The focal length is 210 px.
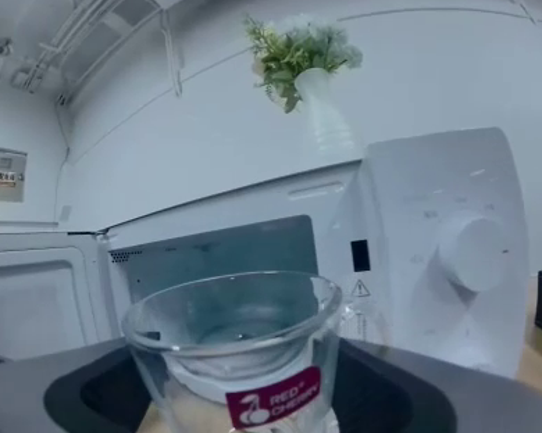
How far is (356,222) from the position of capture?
5.95 inches

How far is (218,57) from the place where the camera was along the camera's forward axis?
3.983 feet

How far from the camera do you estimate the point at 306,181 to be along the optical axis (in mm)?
165

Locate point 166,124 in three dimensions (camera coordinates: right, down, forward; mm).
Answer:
(-705, -657, 1290)

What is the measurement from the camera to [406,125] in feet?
2.862

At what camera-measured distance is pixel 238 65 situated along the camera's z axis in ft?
3.800

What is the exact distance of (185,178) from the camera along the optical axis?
46.90 inches

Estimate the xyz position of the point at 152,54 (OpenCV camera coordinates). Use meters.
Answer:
(-0.973, -1.450, 1.425)

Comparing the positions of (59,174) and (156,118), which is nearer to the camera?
(156,118)

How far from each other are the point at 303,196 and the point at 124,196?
166.3 centimetres

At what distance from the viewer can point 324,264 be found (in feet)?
0.518

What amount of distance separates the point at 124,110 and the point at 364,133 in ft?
6.019

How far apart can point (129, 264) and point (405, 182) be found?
1.162 ft

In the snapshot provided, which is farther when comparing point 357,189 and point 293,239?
point 293,239

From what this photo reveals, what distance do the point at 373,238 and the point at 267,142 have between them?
999 mm

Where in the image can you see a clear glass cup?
(239,383)

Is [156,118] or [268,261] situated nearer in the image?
[268,261]

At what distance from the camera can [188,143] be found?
1209 millimetres
